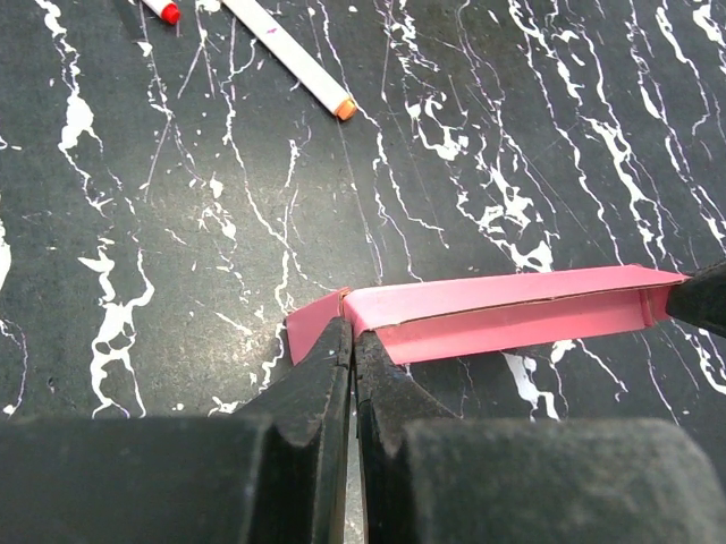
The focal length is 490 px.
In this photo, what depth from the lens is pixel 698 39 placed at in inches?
15.81

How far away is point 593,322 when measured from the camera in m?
0.178

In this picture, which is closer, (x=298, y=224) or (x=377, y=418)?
(x=377, y=418)

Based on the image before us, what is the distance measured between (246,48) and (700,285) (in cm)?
23.6

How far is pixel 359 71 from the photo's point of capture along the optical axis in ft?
0.922

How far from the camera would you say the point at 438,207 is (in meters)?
0.270

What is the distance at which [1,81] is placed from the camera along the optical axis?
0.217m

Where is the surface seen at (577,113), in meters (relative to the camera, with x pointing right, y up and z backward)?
(0.144, 0.106, -0.328)

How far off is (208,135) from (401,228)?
0.107 m

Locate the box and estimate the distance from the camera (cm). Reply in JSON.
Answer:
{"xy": [500, 312], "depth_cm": 16.1}

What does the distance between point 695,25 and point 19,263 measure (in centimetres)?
50.8

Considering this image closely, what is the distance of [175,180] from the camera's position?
0.749 ft

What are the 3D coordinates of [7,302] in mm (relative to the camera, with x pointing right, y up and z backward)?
(-141, -12, -192)

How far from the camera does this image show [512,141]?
0.992 feet

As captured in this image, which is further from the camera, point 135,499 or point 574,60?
point 574,60

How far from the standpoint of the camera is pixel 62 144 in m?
0.217

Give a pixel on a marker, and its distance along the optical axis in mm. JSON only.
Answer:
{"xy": [287, 54], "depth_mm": 260}

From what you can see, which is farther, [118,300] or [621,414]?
[621,414]

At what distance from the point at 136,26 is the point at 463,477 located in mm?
281
